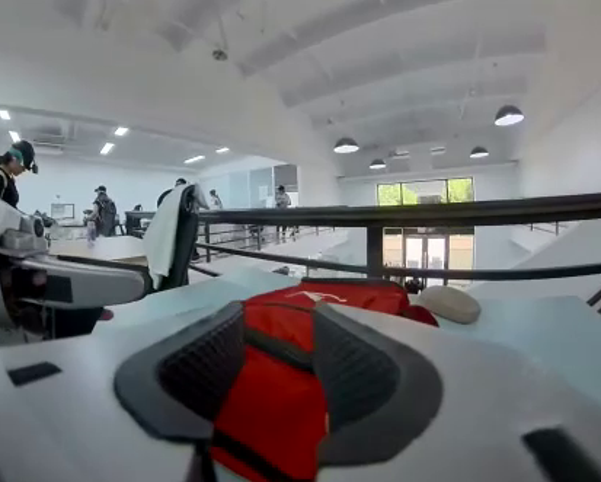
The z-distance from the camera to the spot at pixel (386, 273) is 0.82 metres.
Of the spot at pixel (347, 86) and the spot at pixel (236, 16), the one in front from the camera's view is the spot at pixel (236, 16).
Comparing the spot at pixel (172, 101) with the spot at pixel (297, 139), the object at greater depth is the spot at pixel (297, 139).
